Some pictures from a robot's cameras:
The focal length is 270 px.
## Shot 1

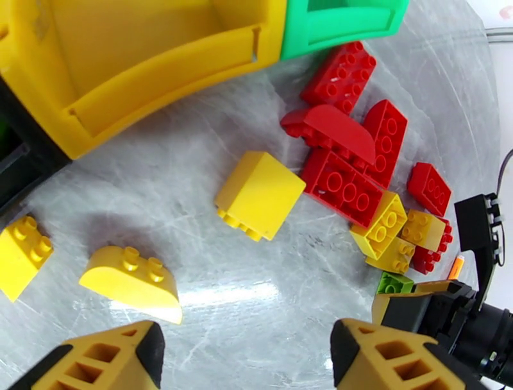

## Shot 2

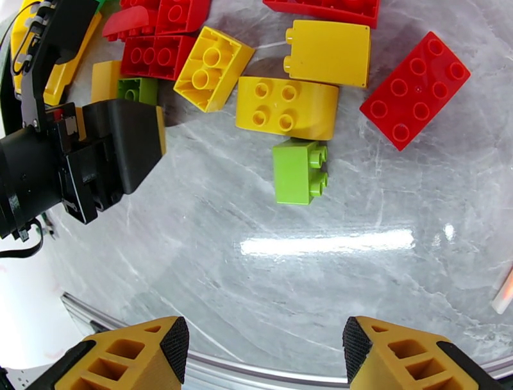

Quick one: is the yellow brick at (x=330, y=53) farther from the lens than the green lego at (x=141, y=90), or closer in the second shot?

closer

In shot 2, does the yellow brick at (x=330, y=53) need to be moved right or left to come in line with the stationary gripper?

left

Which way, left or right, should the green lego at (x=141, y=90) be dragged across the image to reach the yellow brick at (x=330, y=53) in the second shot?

right

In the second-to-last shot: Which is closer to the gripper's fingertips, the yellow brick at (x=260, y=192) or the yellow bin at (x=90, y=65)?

yellow brick

